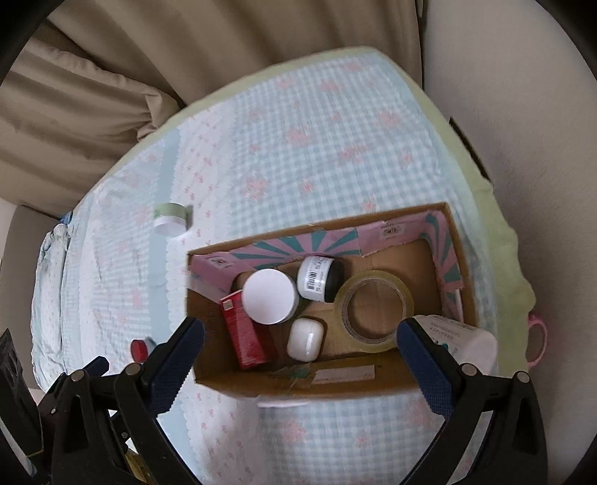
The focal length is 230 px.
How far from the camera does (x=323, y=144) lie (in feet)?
1.14

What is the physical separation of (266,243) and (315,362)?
6.37 inches

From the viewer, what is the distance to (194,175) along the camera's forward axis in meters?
0.43

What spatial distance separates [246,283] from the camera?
27.6 cm

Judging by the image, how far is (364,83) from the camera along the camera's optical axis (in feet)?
1.17

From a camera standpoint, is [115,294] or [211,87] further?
[211,87]

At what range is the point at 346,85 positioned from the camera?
36.7cm

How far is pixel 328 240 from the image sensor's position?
0.25 metres

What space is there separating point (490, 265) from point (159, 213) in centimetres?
54.3

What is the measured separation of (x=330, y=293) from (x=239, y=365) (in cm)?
17.0

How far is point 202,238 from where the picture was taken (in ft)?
1.27

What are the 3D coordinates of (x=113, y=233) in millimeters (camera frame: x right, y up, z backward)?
(-544, 60, -511)

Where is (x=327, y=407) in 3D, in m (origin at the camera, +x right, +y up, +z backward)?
(0.038, -0.204, -0.255)

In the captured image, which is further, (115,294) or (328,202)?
(115,294)

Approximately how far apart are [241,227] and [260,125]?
219 mm

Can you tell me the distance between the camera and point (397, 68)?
0.35m

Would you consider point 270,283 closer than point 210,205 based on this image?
Yes

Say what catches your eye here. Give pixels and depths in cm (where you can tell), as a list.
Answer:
- green-lidded jar (171, 219): 36.3 cm
- box (299, 390): 19.4 cm
- curtains (112, 93)
